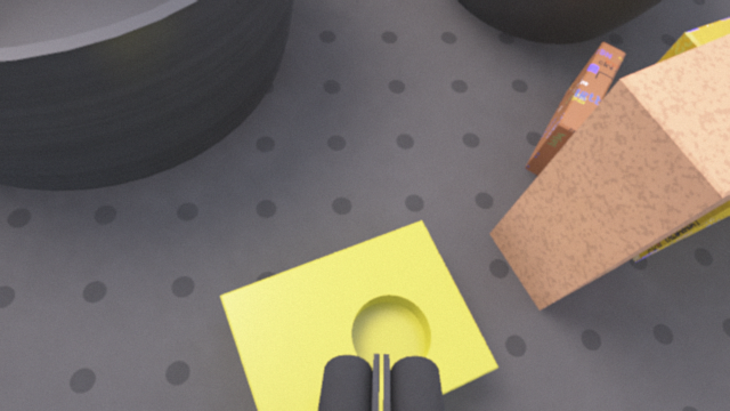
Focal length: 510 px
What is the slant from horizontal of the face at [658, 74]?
0°.
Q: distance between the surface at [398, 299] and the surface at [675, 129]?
9.7 cm.
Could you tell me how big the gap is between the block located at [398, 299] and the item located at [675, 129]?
3.3 cm.
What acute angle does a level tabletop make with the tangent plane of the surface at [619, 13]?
73°.
